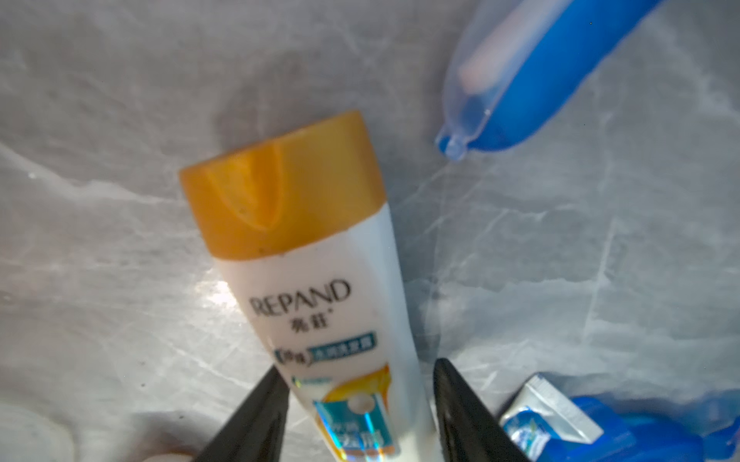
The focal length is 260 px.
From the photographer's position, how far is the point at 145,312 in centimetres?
8.8

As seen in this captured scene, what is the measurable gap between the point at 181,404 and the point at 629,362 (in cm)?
19.1

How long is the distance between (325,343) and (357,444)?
0.036 meters

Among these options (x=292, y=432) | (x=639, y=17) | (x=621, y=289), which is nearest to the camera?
(x=639, y=17)

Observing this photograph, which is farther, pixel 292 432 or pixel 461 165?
pixel 292 432

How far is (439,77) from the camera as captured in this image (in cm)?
6.5

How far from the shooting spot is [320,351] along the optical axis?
0.060m

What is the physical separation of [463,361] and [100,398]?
0.481ft

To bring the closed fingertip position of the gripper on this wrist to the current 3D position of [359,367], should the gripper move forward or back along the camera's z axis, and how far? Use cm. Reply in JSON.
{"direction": "back", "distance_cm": 3.3}

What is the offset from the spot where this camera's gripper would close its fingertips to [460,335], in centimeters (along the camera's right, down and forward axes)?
(3.7, -1.1, 0.5)

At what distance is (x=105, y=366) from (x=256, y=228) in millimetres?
101

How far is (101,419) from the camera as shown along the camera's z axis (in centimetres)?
10.9

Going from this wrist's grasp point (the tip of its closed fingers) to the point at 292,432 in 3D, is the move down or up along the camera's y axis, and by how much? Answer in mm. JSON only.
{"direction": "down", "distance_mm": 37}

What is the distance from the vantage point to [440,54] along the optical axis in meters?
0.063

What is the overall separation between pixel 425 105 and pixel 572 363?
0.393 feet

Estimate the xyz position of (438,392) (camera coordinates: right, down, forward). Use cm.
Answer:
(2.7, 5.5, 9.1)

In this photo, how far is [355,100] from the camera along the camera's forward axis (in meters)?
0.066

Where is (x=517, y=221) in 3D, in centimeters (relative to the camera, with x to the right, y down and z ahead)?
(4.9, -0.1, 8.2)

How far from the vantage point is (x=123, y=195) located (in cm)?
7.2

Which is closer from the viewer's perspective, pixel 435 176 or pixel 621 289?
pixel 435 176

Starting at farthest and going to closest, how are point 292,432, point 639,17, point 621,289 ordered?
point 292,432 → point 621,289 → point 639,17

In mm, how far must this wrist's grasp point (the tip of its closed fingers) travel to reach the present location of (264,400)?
36

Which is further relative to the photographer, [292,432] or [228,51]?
[292,432]

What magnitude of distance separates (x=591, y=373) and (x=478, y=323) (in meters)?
0.064

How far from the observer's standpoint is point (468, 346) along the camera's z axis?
0.103 m

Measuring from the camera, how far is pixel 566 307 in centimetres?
9.7

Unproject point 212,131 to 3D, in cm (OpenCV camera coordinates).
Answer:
(-3.8, -2.2, 6.7)
